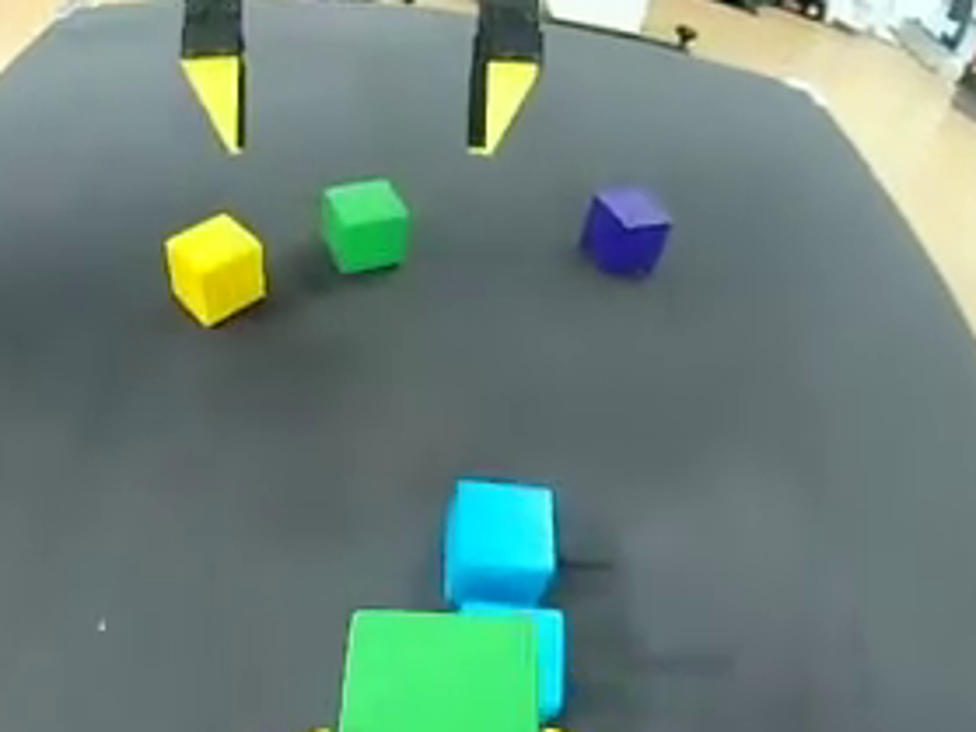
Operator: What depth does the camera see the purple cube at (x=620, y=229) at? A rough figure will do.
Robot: 33cm
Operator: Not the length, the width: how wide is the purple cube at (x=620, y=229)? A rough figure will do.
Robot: 4cm
